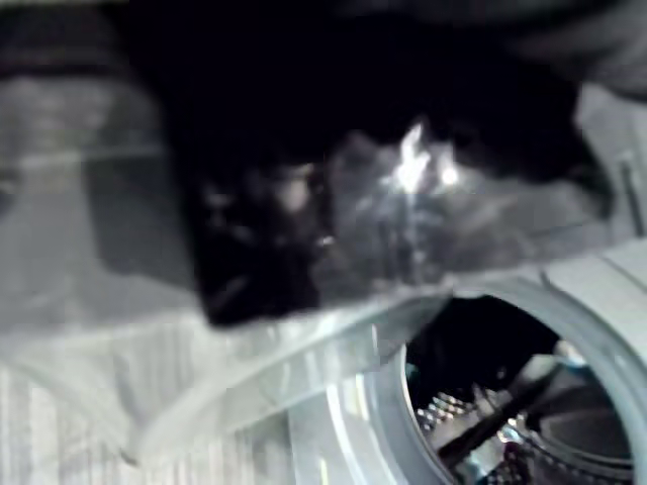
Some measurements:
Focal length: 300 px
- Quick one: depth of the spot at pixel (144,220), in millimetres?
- 112 mm, roughly.
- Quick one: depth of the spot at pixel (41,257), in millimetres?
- 122 mm, roughly.
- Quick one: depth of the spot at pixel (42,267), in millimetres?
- 126 mm, roughly.
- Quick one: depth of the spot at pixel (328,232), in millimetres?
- 130 mm, roughly.
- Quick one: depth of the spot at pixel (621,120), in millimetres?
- 139 mm, roughly.
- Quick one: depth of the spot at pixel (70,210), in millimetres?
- 107 mm, roughly.
